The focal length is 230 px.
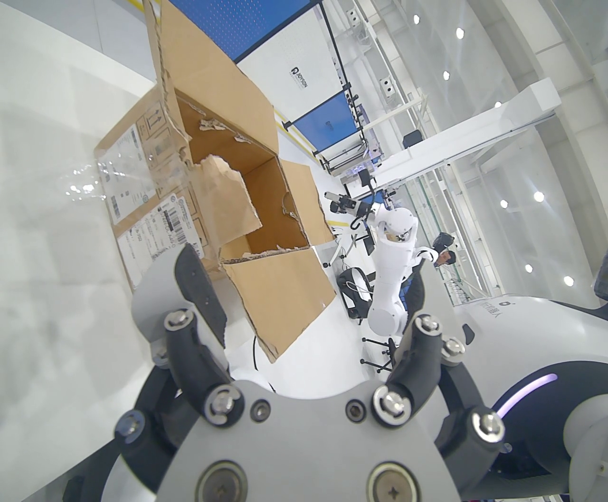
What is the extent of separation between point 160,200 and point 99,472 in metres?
0.29

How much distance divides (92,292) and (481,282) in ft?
24.65

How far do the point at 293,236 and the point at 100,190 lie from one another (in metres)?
0.35

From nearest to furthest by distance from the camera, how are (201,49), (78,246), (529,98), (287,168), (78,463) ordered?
(78,463) → (78,246) → (201,49) → (287,168) → (529,98)

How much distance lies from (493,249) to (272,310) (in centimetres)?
734.7

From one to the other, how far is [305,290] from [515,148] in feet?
22.62

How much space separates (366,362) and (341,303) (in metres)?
0.82

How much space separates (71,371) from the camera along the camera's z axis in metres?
0.22

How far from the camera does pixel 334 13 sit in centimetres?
466.5

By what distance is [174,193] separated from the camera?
25.8 centimetres

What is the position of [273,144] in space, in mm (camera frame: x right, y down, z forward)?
(-87, -250, 529)

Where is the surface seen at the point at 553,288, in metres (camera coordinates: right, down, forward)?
(5.762, 0.887, 4.979)

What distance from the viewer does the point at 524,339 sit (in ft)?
0.95

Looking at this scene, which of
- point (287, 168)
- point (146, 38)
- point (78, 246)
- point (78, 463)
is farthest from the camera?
point (146, 38)

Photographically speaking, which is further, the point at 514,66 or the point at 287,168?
the point at 514,66

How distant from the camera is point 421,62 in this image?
17.384 feet

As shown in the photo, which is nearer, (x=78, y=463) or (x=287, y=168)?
(x=78, y=463)

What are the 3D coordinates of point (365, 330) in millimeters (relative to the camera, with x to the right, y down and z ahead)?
(843, 1211, 3446)

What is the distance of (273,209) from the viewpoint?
0.56 meters

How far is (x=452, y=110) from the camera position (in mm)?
5209

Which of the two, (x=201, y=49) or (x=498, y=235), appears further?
(x=498, y=235)

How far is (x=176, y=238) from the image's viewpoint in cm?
26.2

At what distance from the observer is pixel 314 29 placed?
2128mm
